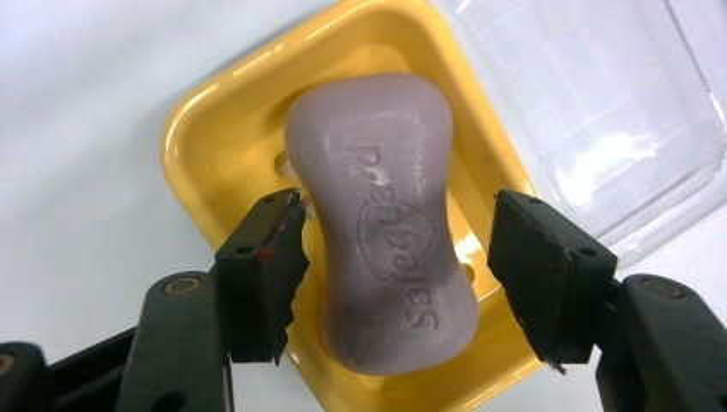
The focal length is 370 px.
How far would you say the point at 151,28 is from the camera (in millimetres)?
133

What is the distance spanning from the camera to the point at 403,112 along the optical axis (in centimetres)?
10.2

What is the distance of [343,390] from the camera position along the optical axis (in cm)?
12.0

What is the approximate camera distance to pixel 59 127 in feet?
0.442

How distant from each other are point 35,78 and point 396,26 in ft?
0.425

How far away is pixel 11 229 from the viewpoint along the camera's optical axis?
5.40 inches

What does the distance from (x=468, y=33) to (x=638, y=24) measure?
7.0cm

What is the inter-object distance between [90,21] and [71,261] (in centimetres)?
8.8

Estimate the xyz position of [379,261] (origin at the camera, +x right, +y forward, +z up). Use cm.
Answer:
(0.5, 10.6, -1.6)

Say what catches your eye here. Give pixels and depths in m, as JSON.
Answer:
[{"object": "yellow dish", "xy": [206, 136], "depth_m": 0.112}]

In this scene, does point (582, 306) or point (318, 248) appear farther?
point (318, 248)

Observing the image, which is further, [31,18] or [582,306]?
[31,18]

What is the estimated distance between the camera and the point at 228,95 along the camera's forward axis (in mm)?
104

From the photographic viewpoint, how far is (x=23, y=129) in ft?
0.439

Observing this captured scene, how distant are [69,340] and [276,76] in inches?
5.18

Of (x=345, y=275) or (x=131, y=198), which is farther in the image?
(x=131, y=198)

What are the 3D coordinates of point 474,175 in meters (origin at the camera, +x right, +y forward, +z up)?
(0.037, 0.126, 0.010)

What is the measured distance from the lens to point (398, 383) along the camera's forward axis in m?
0.136
